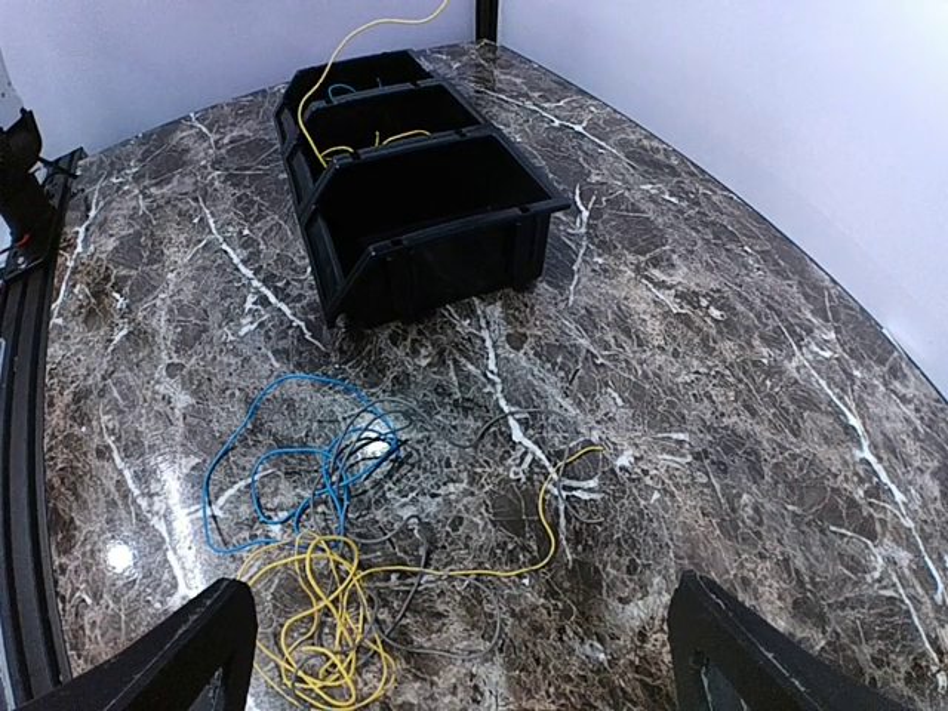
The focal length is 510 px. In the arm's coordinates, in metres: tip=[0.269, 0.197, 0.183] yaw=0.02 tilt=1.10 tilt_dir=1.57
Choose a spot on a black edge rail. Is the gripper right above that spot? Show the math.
Black edge rail: pixel (27, 488)
Going straight down, the gripper lands at: (451, 662)
Gap right in the image ≈ -0.319 m
Gap up in the image ≈ 0.075 m
Image right, in the arm's axes = (cos(yaw), sin(yaw)) = (cos(0.02), sin(0.02)) = (1.000, 0.020)
Image up, in the arm's axes = (-sin(yaw), cos(yaw)) = (-0.020, 1.000)
Move = gap right · image right + gap up · image up = -0.319 · (1.000, 0.020) + 0.075 · (-0.020, 1.000) = (-0.321, 0.069) m
Target = tip + move = (0.269, 0.197) + (-0.321, 0.069) = (-0.052, 0.266) m
Distance to move = √((-0.321)² + 0.069²) = 0.328 m
Lined up (within 0.02 m)? 0.328 ≥ 0.02, so no
